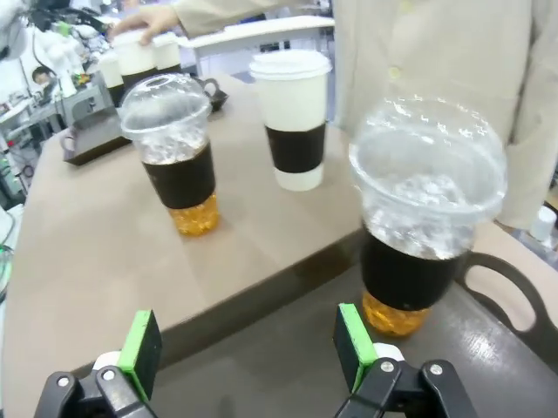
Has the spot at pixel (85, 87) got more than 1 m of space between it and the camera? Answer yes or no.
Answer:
Yes
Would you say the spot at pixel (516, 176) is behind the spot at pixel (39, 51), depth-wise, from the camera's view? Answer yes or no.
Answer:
No
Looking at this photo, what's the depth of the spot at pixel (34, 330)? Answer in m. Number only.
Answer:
0.27
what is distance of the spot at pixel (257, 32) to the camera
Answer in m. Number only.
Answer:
1.79
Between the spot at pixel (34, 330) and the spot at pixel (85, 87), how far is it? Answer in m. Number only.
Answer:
2.29
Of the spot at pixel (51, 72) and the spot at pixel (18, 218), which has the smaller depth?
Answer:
spot at pixel (18, 218)
